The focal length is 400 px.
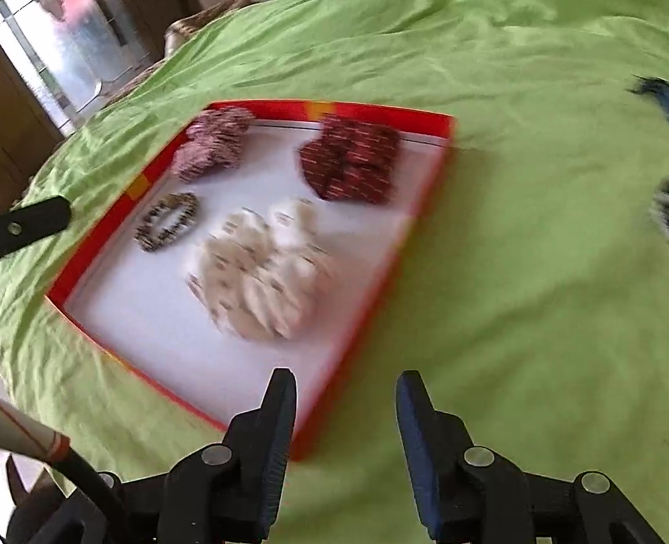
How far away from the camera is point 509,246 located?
22.6 centimetres

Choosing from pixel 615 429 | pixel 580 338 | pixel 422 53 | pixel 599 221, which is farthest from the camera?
pixel 422 53

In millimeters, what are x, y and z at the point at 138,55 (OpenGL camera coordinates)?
(-588, 647, -942)

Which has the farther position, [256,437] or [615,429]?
[615,429]

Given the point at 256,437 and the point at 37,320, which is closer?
the point at 256,437

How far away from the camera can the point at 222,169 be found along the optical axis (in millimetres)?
346

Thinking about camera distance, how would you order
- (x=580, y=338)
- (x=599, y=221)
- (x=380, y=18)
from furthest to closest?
1. (x=380, y=18)
2. (x=599, y=221)
3. (x=580, y=338)

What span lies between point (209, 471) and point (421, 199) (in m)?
0.202

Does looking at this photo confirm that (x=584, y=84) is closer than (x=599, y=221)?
No

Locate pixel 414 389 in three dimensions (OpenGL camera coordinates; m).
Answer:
(0.024, -0.035, -0.111)

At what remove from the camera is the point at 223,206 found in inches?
12.22

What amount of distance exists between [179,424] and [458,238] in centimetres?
20.5

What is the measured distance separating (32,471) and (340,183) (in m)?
0.332

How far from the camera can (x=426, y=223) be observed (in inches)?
10.02

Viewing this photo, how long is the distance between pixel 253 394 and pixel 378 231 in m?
0.129

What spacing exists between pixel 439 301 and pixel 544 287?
6.3 cm

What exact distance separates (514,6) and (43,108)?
3.530 feet

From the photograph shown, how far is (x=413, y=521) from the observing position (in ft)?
0.486

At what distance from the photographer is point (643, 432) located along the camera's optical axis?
0.140 meters

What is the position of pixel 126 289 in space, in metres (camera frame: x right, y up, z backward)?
(-0.167, -0.014, -0.285)

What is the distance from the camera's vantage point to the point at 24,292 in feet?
1.071

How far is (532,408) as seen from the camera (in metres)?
0.167

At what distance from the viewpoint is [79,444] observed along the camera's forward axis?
196 mm
